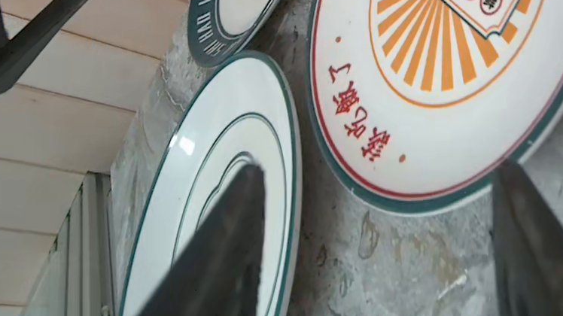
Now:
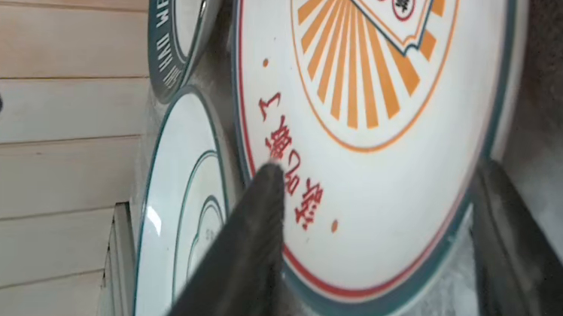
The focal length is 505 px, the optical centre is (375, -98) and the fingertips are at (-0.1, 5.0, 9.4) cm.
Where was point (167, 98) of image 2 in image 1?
[213, 63]
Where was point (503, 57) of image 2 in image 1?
out of view
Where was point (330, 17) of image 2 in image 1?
[414, 9]
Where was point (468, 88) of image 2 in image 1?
[545, 64]
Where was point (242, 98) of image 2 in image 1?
[314, 64]
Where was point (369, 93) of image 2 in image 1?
[447, 65]
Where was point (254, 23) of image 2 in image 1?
[331, 8]
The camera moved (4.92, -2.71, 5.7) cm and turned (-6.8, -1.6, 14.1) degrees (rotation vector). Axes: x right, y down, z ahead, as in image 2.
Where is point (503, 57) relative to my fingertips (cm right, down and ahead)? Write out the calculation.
Match in image 1: out of view, so can't triangulate
Estimated depth ≈ 9.9 cm
Right of the camera = (x - centre x) × depth / focal length = (503 - 375) × 9.9 / 505 = 2.5 cm
Down from the camera = (y - centre y) × depth / focal length = (57 - (-98)) × 9.9 / 505 = 3.0 cm
From the fingertips = (right, down, depth) - fingertips = (2.5, 3.0, 9.9) - (-0.1, 5.0, 9.4) = (2.6, -2.0, 0.5) cm
If I closed now, would that point be between the fingertips? maybe
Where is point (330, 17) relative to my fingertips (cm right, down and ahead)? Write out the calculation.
Match in image 1: (414, 9)
Lens distortion: small
Corrected for the turn = (414, 9) rotated by (6.8, 1.6, -14.1) degrees = (445, -66)
Disparity in x = 445 - 330 = 115 px
Pixels from centre = 445 - 375 = 70 px
Depth = (focal length × move right - pixels from centre × move ahead) / disparity = (505 × 4.92 - 70 × 5.7) / 115 = (2484.6 - 399) / 115 = 2085.6 / 115 = 18.1 cm
Right of the camera ≈ -1.6 cm
Down from the camera ≈ 3.9 cm
From the fingertips = (right, down, depth) - fingertips = (-1.6, 3.9, 18.1) - (-0.1, 5.0, 9.4) = (-1.5, -1.1, 8.7) cm
If I closed now, would that point be between the fingertips? no
